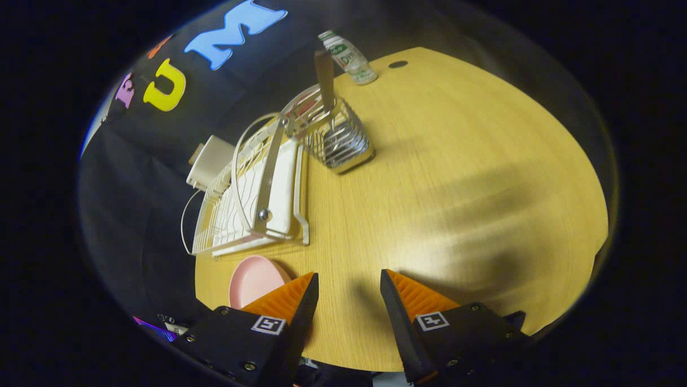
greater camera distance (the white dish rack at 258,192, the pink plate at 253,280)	the pink plate
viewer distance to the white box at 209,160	20.9 in
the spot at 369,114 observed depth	11.8 in
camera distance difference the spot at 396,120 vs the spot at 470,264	5.4 in
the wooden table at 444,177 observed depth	6.7 in
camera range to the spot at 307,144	8.5 in
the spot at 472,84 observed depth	7.7 in
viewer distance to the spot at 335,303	6.7 in
